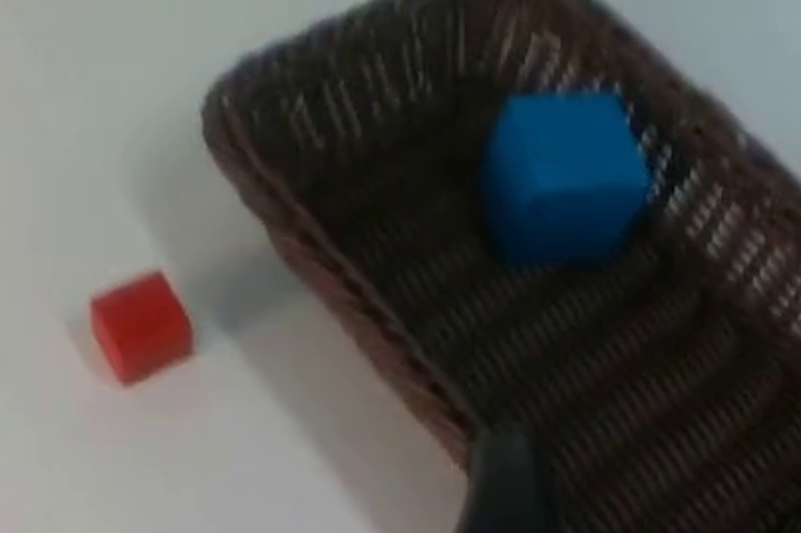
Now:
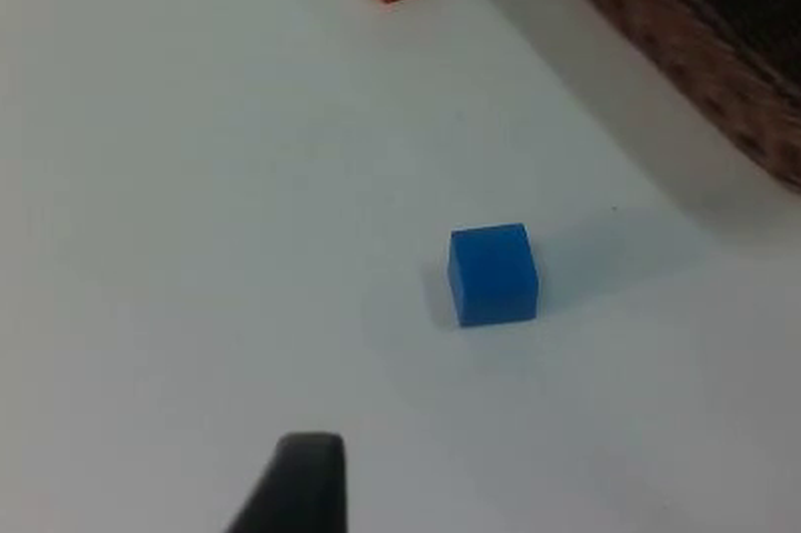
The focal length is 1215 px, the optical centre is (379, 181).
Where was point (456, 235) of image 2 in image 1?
out of view
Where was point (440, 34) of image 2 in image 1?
[193, 429]
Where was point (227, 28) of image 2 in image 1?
out of view
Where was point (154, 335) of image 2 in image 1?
out of view
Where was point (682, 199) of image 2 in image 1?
out of view
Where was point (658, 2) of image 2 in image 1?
[462, 451]
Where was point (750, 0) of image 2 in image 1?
[555, 366]
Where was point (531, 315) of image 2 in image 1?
out of view
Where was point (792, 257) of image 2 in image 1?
out of view
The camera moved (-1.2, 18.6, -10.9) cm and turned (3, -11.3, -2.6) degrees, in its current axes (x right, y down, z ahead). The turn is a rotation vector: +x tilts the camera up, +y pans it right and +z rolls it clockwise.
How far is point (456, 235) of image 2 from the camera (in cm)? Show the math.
In image 1: out of view, so can't triangulate
Estimated depth ≈ 45.9 cm
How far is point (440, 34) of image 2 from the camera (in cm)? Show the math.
In image 1: (193, 429)
Lens distortion: small
Corrected for the turn = (193, 429) rotated by (-3, 11.3, 2.6) degrees = (421, 490)
Disparity in y = 490 - 34 = 456 px
Pixels from centre = 490 - 181 = 309 px
Depth = (focal length * move down - pixels from centre * move ahead) / disparity = (1215 * 18.6 - 309 * (-10.9)) / 456 = (22599 - (-3368.1)) / 456 = 25967.1 / 456 = 56.9 cm
